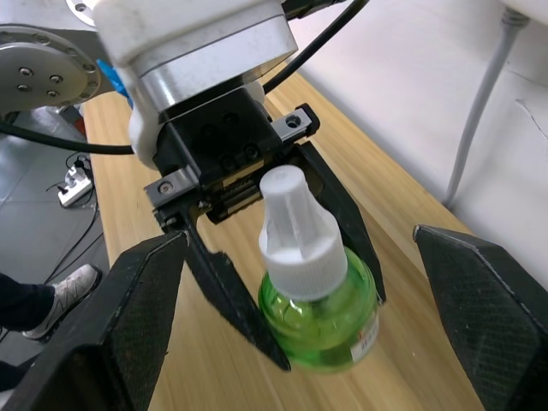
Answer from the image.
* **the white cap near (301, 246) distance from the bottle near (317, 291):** 20 millimeters
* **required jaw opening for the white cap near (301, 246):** 28 millimeters
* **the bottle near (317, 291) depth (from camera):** 118 millimeters
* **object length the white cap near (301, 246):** 48 millimeters
